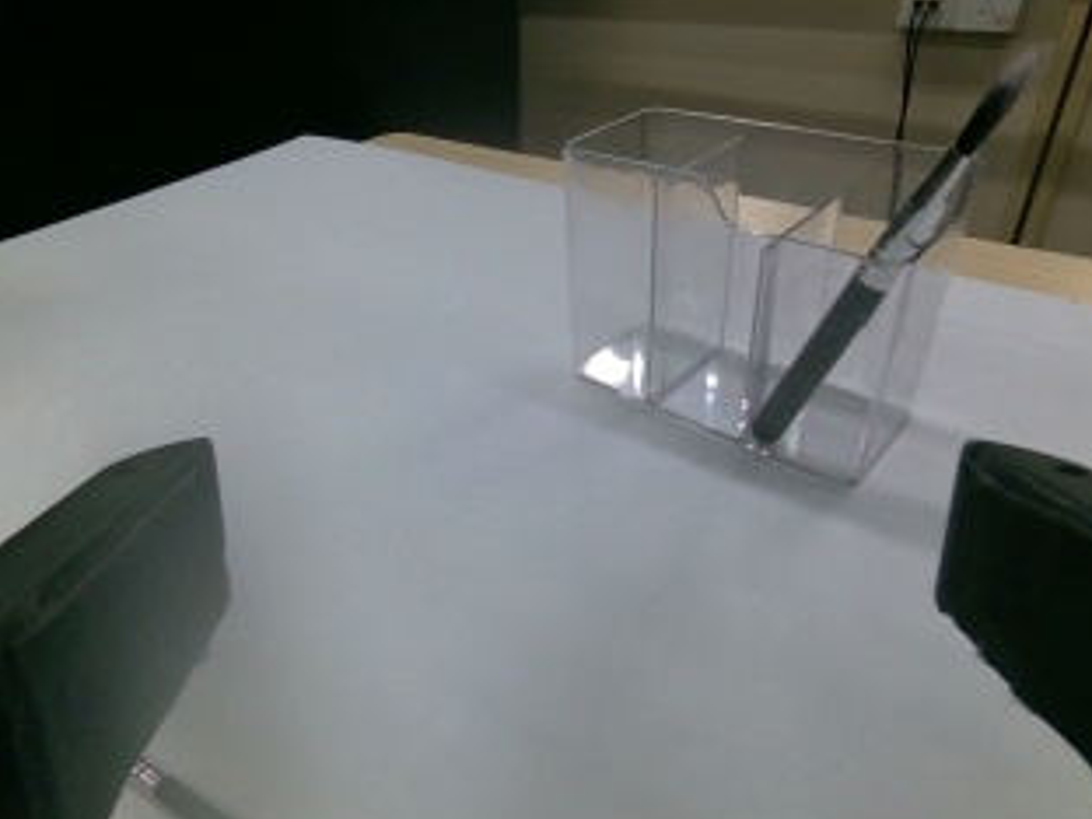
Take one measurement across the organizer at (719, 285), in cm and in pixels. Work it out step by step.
True size ≈ 11.4 cm
Edge pixels: (699, 423), (780, 126)
Size in pixels = √((780 - 699)² + (423 - 126)²) = 308 px
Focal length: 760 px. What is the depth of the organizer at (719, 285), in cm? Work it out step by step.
Distance from the camera = focal length · true size / size in pixels = 760 · 11.4 / 308 = 28.1 cm
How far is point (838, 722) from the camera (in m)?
0.195
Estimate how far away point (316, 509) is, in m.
0.277
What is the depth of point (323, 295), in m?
0.417
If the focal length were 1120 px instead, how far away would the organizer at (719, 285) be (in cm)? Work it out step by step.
Distance from the camera = focal length · true size / size in pixels = 1120 · 11.4 / 308 = 41.5 cm
